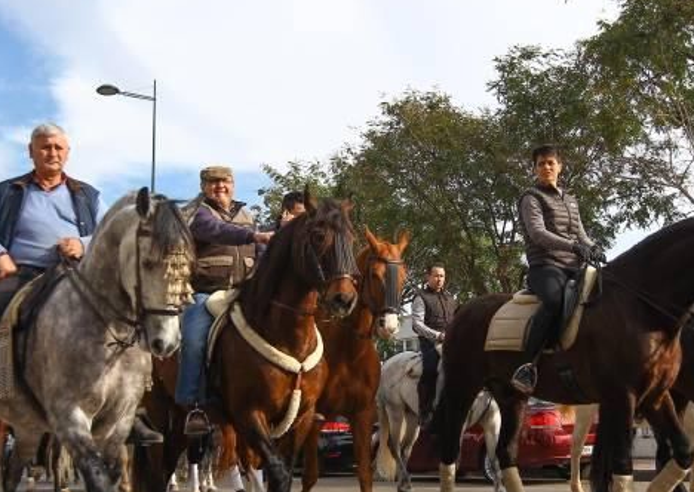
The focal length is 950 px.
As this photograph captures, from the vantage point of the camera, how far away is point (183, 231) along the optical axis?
5.47 metres

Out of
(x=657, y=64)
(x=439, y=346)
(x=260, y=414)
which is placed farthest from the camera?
(x=657, y=64)

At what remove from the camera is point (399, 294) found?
7994mm

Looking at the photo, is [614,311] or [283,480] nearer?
[283,480]

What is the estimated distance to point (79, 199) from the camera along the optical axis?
707 centimetres

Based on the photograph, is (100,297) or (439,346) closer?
(100,297)

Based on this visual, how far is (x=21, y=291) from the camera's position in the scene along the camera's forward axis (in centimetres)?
634

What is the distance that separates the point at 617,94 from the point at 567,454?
30.6 ft

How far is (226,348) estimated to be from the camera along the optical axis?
712 centimetres

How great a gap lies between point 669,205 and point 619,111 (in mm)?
2909

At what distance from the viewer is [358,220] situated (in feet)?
102

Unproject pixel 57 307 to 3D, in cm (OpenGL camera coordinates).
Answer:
(-177, -38, -587)

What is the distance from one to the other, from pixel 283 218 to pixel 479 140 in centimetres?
2035

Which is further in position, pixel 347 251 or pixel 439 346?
pixel 439 346

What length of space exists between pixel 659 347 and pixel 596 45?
48.6 feet

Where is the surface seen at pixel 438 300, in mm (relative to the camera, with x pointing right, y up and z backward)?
(1240, -737, -12789)

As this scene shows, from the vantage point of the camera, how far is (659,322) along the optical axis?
7516 mm

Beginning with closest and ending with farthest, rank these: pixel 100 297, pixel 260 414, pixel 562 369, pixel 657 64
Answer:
pixel 100 297 → pixel 260 414 → pixel 562 369 → pixel 657 64

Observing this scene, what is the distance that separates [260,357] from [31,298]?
5.29ft

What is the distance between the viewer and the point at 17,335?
20.2 feet

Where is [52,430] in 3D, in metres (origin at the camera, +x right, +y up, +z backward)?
(-1.79, -1.13, -5.79)

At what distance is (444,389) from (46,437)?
419cm

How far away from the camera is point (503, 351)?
8.82 meters
